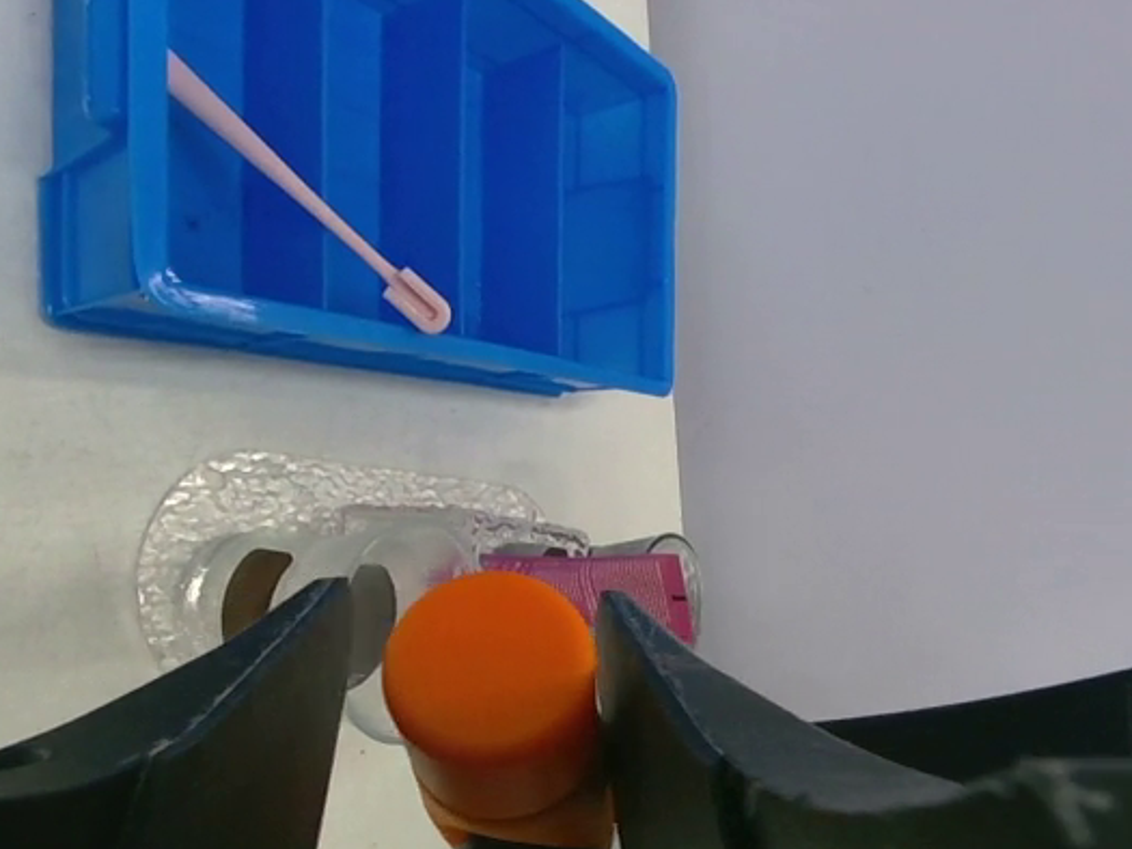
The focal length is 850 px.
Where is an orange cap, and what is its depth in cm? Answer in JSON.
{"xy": [490, 664], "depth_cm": 10.9}
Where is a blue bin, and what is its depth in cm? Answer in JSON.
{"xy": [481, 121], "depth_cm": 49.7}
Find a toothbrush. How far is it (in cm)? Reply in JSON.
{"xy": [408, 294], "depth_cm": 34.0}
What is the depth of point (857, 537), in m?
0.67
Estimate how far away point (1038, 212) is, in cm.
56.1
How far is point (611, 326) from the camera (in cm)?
53.9
